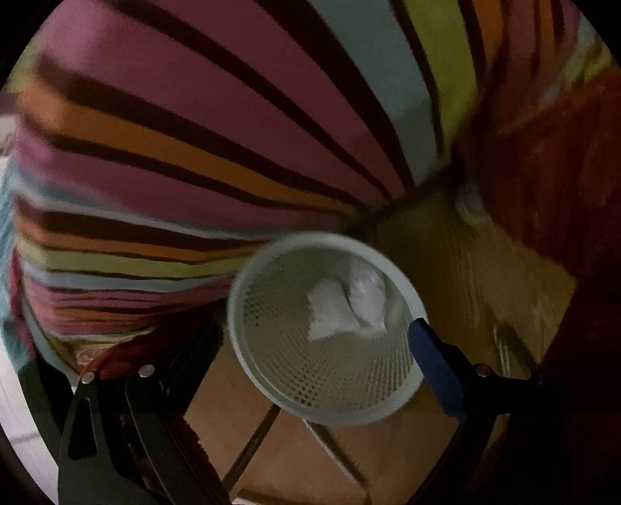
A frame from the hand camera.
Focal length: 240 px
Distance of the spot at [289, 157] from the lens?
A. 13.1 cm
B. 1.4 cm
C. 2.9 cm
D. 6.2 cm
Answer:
A
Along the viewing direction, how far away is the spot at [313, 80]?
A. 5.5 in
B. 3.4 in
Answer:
B
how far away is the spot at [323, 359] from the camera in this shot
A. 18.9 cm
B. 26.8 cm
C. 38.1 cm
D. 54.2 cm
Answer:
C
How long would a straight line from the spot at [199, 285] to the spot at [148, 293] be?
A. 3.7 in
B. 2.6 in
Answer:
B
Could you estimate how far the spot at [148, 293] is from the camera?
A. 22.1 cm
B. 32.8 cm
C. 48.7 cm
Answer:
A
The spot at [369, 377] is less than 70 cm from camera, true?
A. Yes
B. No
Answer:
A
